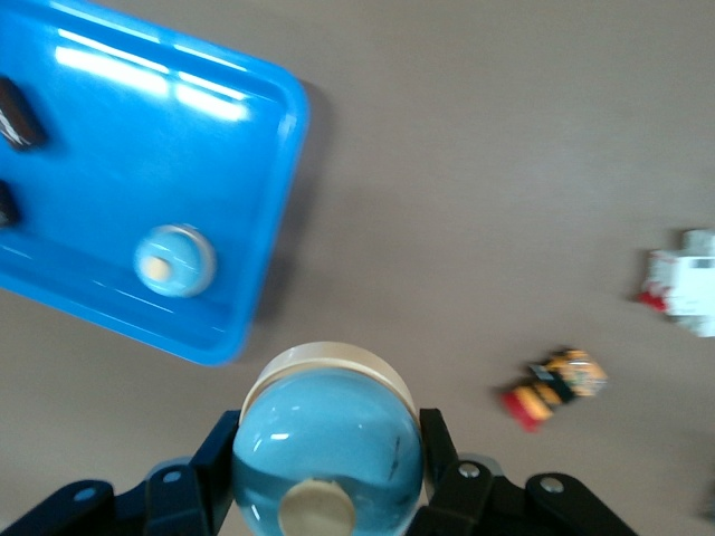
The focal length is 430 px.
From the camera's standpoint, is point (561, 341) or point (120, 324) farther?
point (120, 324)

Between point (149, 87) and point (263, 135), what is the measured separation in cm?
11.1

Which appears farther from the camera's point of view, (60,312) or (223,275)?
(60,312)

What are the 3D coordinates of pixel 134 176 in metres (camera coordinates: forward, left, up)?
(0.394, 0.207, 0.085)

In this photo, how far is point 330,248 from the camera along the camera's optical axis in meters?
0.38

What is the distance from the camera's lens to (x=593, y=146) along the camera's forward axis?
336 millimetres

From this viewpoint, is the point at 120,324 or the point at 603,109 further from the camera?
the point at 120,324

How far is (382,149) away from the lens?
0.36 metres

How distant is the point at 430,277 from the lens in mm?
375

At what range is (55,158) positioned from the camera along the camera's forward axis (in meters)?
0.40

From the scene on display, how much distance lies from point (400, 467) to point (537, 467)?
341 mm

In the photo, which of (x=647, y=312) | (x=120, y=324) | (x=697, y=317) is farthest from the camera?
(x=120, y=324)

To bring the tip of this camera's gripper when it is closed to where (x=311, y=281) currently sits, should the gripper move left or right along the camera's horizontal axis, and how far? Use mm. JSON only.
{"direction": "left", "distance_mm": 33}

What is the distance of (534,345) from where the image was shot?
37.4 centimetres

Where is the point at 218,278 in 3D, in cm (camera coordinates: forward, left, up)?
(40.2, 13.2, -0.8)

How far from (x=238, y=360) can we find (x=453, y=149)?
0.28m

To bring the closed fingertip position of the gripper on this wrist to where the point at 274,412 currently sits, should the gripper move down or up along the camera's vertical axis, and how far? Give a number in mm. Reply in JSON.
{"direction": "up", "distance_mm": 19}

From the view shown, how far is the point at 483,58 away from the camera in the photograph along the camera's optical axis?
0.34 m

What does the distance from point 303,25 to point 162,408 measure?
1.273 ft

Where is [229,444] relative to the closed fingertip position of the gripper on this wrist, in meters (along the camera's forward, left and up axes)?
(-0.031, 0.029, 0.006)

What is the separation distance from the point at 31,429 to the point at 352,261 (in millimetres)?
411

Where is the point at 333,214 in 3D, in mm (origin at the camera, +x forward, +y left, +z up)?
(377, 23, 48)

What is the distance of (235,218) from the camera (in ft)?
1.27

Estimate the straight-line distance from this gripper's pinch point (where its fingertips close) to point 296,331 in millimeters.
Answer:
245

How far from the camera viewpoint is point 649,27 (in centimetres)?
31.5

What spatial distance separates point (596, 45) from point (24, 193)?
52.1 centimetres

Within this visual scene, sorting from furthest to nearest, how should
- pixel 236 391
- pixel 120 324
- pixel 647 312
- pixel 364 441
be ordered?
pixel 236 391 → pixel 120 324 → pixel 647 312 → pixel 364 441
